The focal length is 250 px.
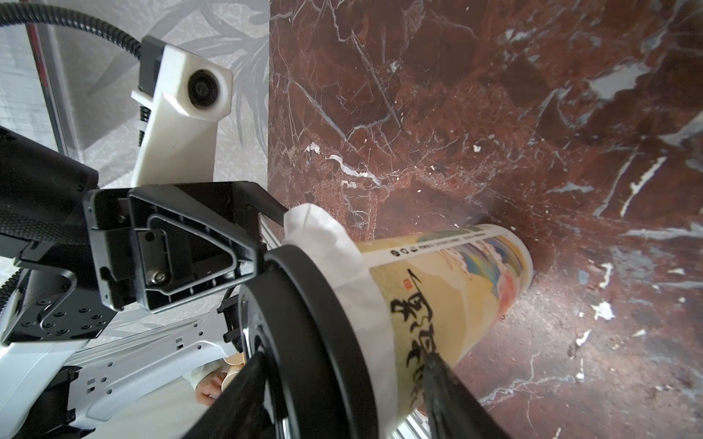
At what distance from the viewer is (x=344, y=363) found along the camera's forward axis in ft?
0.236

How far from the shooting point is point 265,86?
0.587m

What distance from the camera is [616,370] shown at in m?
0.150

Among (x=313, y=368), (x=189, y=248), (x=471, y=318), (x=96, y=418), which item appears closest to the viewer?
(x=313, y=368)

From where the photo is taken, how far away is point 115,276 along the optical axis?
13.1 cm

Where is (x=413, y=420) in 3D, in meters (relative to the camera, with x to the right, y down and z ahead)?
(0.084, 0.225, 0.298)

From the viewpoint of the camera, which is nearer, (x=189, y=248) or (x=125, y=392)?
(x=189, y=248)

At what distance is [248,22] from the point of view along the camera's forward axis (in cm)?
52.2

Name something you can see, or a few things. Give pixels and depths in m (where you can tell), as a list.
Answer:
- black corrugated hose (103, 25)
- white printed bracket (182, 99): 0.139 m

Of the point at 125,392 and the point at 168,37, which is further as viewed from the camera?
the point at 168,37

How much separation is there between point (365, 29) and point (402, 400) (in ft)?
1.079

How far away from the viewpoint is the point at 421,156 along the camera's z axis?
243 millimetres

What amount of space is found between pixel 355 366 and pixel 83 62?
637 millimetres

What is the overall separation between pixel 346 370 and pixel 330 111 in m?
0.343

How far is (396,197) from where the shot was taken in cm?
27.6

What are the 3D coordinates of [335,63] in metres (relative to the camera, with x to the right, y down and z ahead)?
(-0.012, -0.200, 0.336)

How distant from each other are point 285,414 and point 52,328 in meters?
0.239

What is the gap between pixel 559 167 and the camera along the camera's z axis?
160 mm
